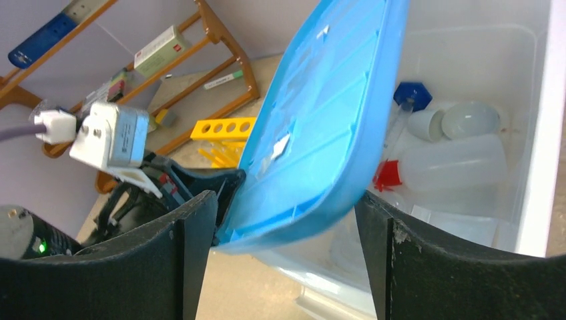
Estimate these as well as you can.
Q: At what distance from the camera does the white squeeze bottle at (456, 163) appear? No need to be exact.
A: ~34 centimetres
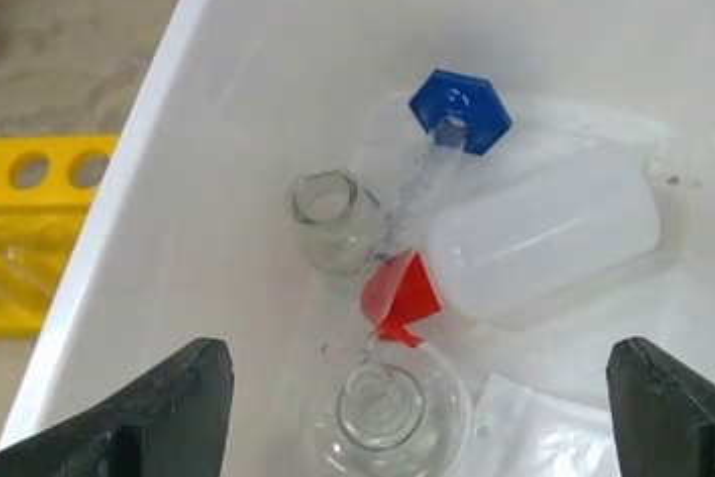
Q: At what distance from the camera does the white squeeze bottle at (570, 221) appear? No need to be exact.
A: ~42 centimetres
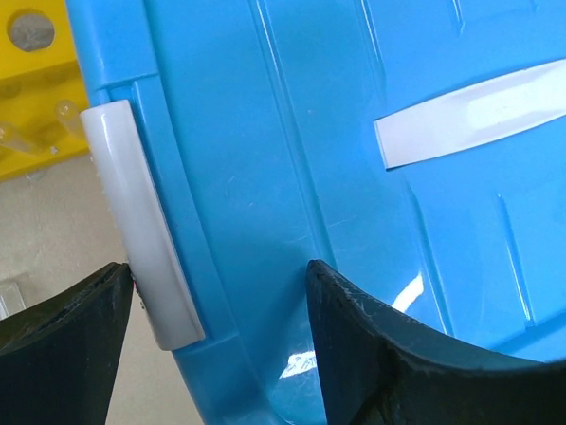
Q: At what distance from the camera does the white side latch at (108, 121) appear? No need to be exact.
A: ~12 centimetres
